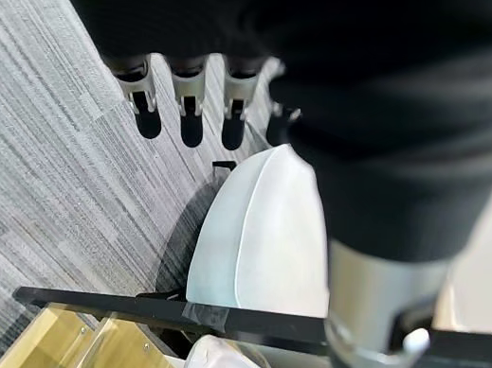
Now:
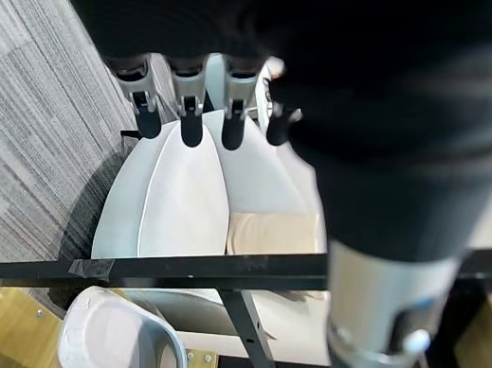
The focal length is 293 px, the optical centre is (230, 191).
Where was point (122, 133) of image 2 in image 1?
[214, 164]
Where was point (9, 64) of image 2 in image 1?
[122, 111]
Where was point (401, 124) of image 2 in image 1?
on the gripper
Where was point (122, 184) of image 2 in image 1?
[213, 215]
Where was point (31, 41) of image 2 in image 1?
hidden
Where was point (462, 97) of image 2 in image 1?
on the gripper
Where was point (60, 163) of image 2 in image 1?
[160, 195]
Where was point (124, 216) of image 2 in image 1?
[216, 247]
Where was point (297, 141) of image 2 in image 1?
on the gripper
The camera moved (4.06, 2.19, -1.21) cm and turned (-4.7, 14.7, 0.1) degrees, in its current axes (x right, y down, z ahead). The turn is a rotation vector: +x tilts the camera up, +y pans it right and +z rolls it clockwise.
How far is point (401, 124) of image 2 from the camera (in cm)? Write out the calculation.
Match in image 1: it moves with the camera, so can't triangulate
Depth by eye ≈ 5.1 cm
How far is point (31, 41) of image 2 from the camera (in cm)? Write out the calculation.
Match in image 1: hidden, so can't triangulate
Depth by eye ≈ 78.1 cm
